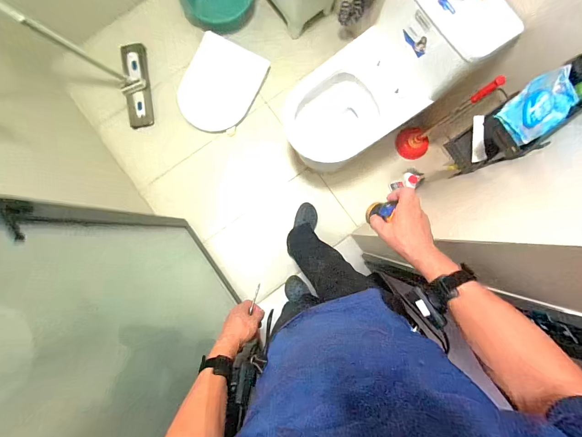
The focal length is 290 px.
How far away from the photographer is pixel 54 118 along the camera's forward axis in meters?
1.459

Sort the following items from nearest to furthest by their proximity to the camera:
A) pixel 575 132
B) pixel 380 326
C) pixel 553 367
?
1. pixel 553 367
2. pixel 380 326
3. pixel 575 132

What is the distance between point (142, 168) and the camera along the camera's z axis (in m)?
1.706

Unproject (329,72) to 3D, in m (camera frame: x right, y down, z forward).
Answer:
(0.152, -0.580, 1.148)

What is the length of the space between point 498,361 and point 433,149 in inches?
50.05

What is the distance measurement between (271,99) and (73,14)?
1104 millimetres

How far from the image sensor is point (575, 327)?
0.384 metres

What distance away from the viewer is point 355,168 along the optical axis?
1538 mm

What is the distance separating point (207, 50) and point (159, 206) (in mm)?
856

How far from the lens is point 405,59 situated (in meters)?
1.062

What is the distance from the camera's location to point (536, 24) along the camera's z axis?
0.866 metres

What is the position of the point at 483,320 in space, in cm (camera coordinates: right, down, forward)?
(25.4, 13.5, 38.0)

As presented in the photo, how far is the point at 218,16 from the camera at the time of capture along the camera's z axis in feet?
5.034

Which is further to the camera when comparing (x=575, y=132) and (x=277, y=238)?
(x=277, y=238)

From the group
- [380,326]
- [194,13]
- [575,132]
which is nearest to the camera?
[380,326]

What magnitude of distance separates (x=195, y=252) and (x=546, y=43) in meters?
1.527

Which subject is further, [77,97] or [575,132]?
[77,97]

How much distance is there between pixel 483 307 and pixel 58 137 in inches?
75.81

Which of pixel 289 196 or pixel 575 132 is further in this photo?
pixel 289 196

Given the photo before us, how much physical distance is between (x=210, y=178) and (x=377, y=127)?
2.537 ft

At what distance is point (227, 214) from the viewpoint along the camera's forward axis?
1.402 m

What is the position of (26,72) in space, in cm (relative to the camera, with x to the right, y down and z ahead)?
(-118.7, -65.5, 129.3)

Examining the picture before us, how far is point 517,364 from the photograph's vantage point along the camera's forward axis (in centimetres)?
34.0
